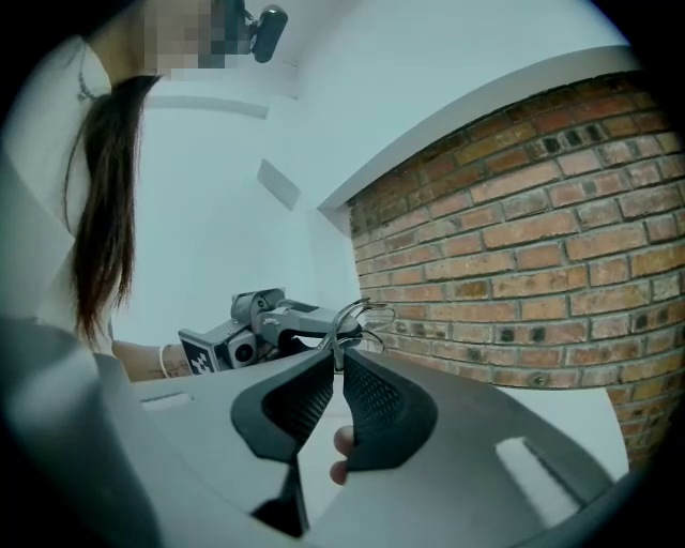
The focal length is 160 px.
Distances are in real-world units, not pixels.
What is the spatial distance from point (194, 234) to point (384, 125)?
0.721 meters

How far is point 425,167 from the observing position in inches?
16.72

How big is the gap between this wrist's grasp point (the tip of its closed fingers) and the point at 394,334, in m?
0.535

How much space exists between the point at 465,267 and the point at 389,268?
0.261 m

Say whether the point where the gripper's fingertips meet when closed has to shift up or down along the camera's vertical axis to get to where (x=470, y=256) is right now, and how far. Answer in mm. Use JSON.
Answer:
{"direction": "up", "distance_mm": 93}

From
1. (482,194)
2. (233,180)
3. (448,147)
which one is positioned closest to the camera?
(482,194)

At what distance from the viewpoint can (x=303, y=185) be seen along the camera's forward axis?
0.632 m

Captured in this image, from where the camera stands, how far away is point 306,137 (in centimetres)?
61.9

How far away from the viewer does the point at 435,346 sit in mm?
438

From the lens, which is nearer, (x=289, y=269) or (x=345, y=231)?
(x=289, y=269)

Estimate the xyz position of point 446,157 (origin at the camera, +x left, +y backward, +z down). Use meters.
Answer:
(-0.304, -0.366, -0.333)

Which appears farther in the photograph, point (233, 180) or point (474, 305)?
point (233, 180)

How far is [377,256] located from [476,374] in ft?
1.691

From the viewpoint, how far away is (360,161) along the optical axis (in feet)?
1.407

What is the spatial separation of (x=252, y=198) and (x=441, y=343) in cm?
87.7

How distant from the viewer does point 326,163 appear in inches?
21.76

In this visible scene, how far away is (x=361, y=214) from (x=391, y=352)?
23.06 inches

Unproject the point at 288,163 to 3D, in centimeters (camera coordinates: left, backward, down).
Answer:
(23.9, -60.9, -47.4)

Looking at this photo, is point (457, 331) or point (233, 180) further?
point (233, 180)

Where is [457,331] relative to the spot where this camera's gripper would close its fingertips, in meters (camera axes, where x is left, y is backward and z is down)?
(-0.331, -0.279, 0.116)

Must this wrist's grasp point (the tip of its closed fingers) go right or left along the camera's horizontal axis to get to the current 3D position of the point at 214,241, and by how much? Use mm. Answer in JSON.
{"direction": "left", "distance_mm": 478}

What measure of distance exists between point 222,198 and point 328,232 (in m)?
0.473

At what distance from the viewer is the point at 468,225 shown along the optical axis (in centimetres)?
35.5

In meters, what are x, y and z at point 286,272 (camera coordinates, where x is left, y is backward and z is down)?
(0.228, -0.626, 0.004)

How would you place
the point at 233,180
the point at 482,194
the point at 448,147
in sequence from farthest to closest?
the point at 233,180 → the point at 448,147 → the point at 482,194

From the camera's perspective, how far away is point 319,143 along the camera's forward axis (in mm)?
573

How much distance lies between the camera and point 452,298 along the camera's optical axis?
399mm
